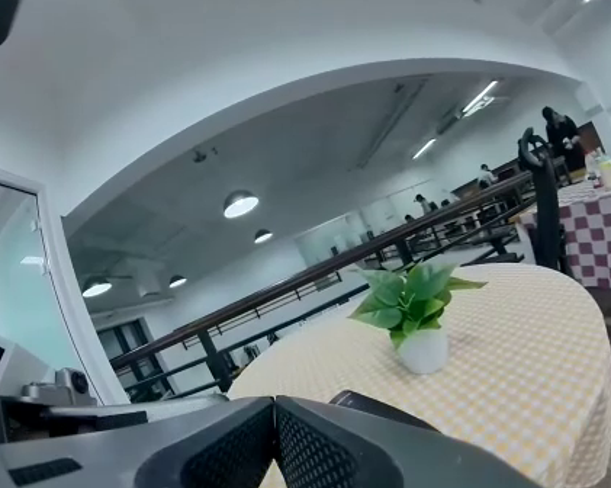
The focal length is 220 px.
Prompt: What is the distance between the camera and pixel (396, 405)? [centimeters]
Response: I'd estimate 27.3cm.

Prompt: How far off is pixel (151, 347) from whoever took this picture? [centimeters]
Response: Roughly 109.6cm.

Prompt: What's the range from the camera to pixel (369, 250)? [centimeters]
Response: Roughly 129.8cm.

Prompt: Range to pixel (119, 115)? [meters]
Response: Depth: 1.227m.

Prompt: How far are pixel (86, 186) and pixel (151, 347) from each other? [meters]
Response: Around 1.272m.

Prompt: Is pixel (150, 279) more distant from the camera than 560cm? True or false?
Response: False.

